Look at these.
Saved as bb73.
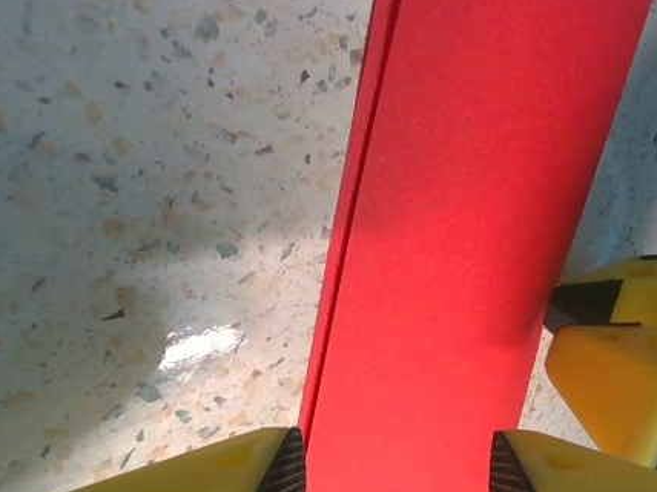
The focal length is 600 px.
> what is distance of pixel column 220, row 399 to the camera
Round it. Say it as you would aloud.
Four inches
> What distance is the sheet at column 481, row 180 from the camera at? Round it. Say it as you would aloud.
Six inches
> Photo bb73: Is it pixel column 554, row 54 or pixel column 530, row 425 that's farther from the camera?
Pixel column 530, row 425
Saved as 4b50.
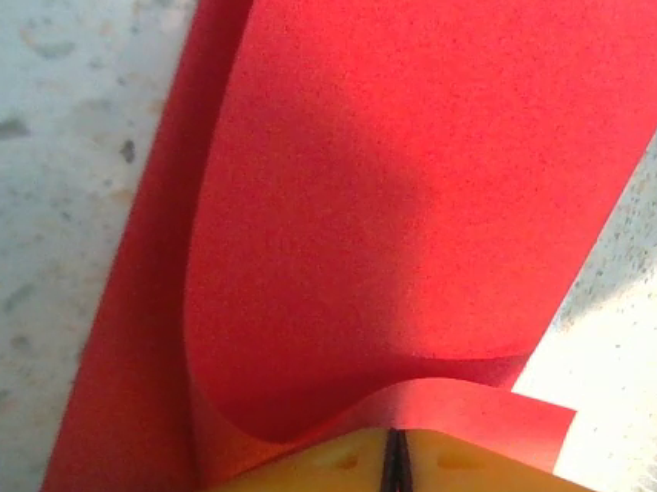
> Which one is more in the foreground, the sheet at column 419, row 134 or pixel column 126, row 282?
Pixel column 126, row 282
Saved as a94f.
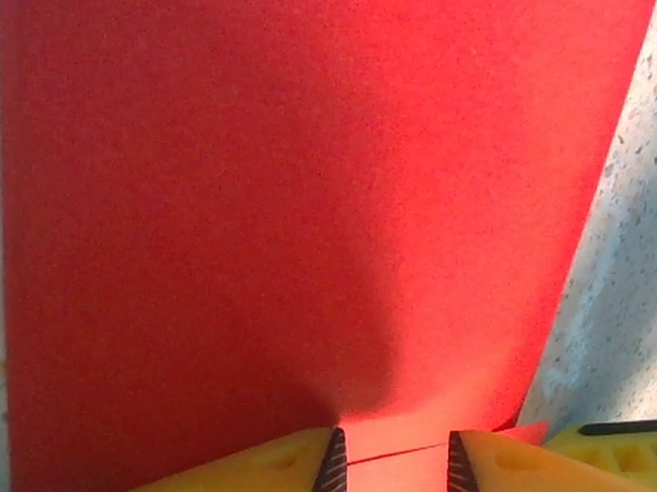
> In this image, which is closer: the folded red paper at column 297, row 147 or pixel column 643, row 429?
The folded red paper at column 297, row 147
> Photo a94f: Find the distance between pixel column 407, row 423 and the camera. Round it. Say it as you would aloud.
Four inches
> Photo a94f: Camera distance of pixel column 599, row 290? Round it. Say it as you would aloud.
Six inches
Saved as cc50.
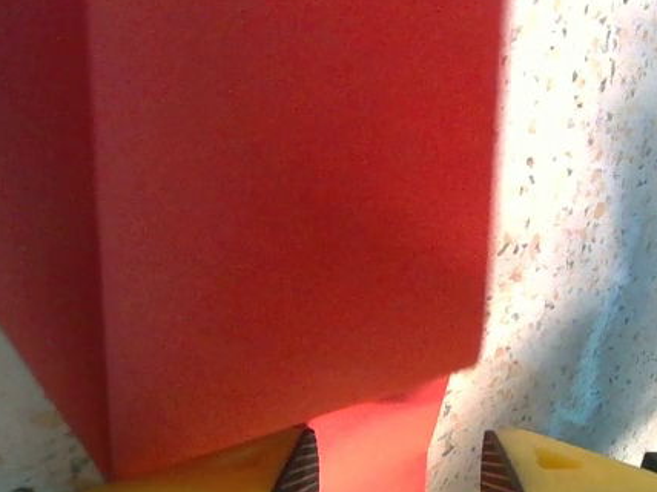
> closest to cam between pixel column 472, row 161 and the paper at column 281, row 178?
The paper at column 281, row 178
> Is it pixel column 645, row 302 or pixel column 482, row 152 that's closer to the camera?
Pixel column 482, row 152
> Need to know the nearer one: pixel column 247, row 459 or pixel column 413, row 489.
Pixel column 247, row 459
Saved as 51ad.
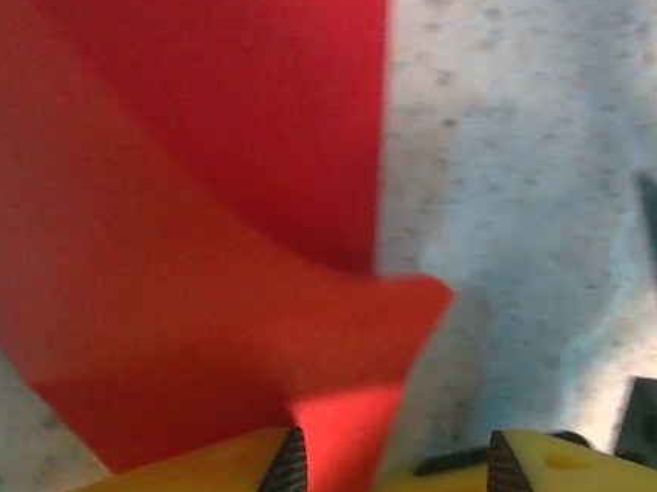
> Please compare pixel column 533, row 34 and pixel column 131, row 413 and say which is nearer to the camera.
Pixel column 131, row 413
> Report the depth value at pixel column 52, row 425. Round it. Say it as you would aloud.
Three inches
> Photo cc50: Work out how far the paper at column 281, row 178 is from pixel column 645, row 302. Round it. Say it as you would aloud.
Five inches
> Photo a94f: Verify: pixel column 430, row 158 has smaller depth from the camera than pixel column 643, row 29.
Yes
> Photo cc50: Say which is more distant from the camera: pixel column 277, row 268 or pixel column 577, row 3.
Pixel column 577, row 3
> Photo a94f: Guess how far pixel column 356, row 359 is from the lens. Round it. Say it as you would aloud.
Four inches
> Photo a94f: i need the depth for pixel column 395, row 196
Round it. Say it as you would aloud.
Three inches
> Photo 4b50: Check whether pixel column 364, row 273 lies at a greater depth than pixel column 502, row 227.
No
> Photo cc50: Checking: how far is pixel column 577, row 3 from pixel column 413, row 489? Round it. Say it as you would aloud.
Four inches
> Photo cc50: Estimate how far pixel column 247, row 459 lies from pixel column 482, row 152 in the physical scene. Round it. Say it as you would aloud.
Two inches
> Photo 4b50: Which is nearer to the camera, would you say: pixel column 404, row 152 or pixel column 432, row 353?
Pixel column 404, row 152
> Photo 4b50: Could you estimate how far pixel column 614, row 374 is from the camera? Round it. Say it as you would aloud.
Eight inches
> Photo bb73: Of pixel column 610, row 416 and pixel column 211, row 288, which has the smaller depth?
Pixel column 211, row 288
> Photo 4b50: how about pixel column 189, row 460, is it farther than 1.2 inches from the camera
Yes
